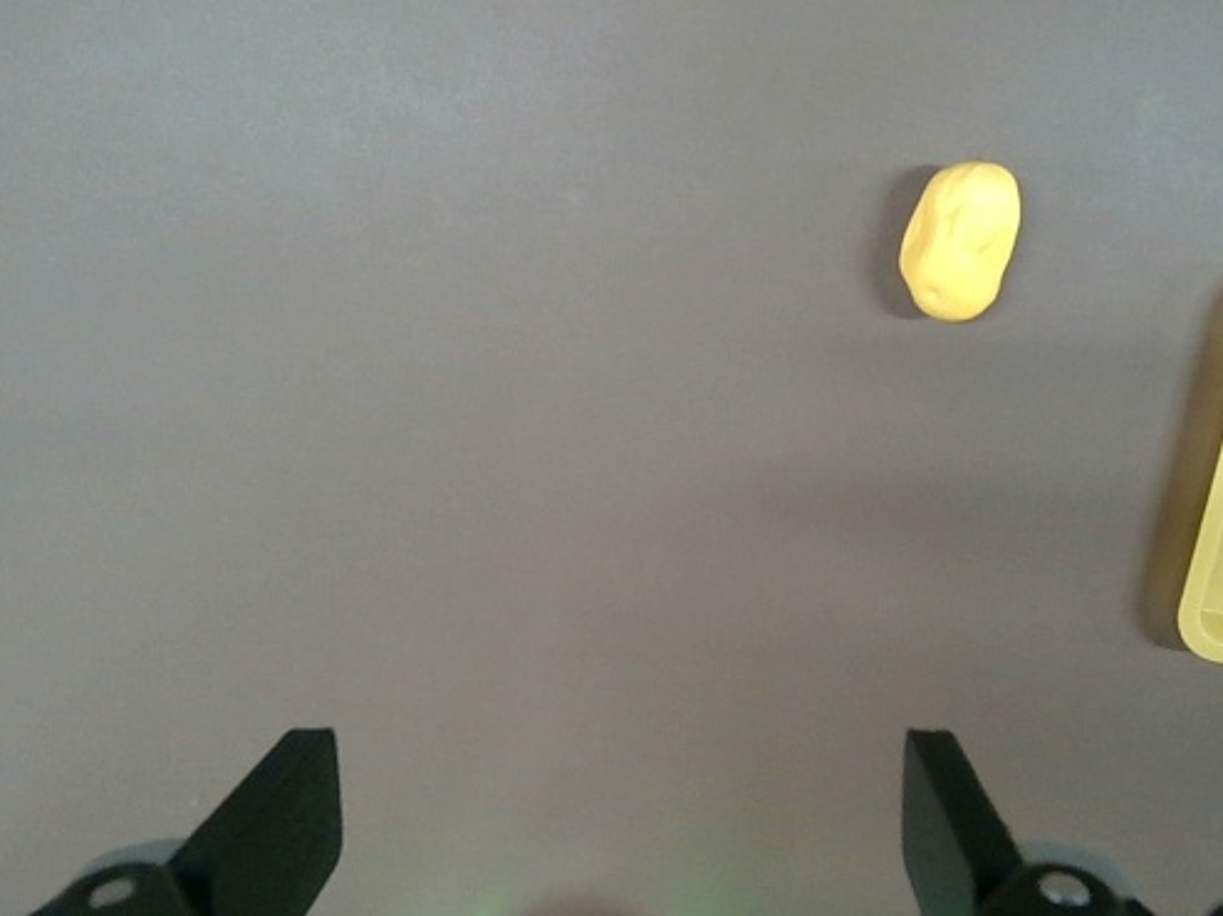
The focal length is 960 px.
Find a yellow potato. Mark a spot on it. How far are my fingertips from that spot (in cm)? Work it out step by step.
Where the fingertips would meet: pixel (623, 794), depth: about 16.4 cm
Yellow potato: pixel (959, 241), depth: about 54.5 cm
Ahead = object depth - fingertip depth = 54.5 - 16.4 = 38.1 cm
Right of the fingertips: about 16.7 cm
Down from the fingertips: about -17.0 cm
Distance = sqrt(ahead^2 + right^2 + down^2) = sqrt(38.1^2 + 16.7^2 + (-17.0)^2) = 44.9 cm
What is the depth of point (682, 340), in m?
0.61
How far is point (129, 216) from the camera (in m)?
0.59
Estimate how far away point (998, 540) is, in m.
0.64
